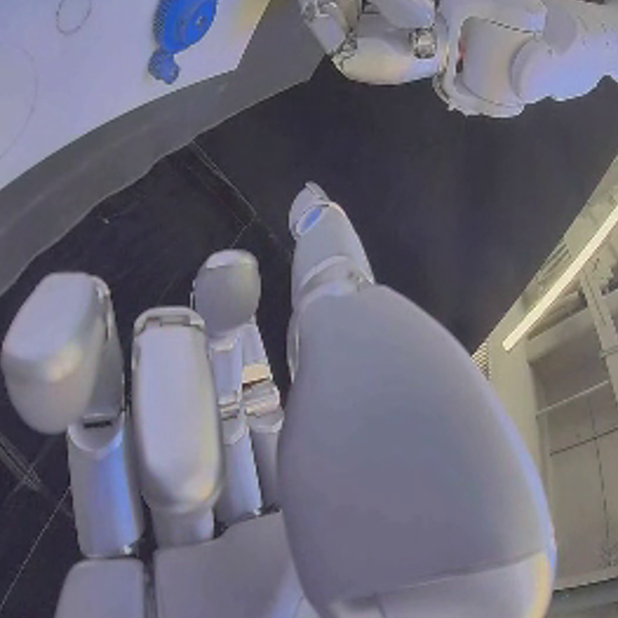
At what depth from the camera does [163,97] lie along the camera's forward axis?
0.901ft

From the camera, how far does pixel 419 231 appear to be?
111.9cm

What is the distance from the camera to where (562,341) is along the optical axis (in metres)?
2.46

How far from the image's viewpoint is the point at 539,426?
2.29m

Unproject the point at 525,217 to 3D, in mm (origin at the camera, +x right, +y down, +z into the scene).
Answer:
(856, -299, 1064)

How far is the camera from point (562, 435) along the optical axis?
2094mm

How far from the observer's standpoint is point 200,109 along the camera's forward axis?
365 mm

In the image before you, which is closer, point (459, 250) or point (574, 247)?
point (459, 250)

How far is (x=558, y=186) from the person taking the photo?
3.285 ft

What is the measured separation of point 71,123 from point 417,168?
105.4 cm

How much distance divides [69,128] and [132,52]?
0.206 ft

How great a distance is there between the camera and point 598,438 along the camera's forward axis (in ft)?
6.00

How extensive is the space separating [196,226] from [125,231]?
0.20 m

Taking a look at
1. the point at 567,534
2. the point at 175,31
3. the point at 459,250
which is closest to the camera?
the point at 175,31

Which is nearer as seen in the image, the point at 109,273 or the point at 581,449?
the point at 109,273

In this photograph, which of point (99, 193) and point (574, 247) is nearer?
point (99, 193)

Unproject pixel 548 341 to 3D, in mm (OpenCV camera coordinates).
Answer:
(2383, 248, 2600)

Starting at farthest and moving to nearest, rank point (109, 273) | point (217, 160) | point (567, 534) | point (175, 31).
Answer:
1. point (567, 534)
2. point (217, 160)
3. point (109, 273)
4. point (175, 31)

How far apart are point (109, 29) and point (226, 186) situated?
784mm

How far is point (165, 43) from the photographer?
0.19m

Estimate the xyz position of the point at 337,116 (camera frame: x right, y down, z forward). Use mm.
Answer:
(90, -508, 969)

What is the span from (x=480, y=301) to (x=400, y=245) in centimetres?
42.5

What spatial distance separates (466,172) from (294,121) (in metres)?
0.62
